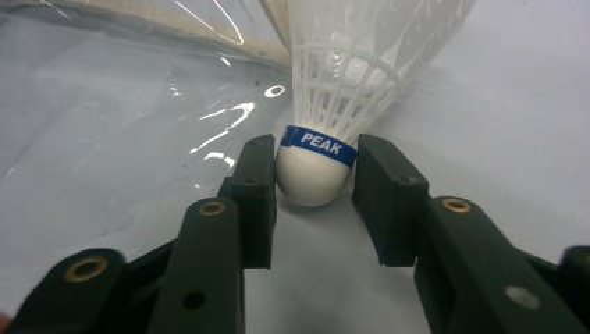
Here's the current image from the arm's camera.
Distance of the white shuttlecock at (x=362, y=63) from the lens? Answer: 4 inches
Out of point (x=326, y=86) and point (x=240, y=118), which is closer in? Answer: point (x=326, y=86)
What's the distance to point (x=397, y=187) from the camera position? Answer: 3 inches
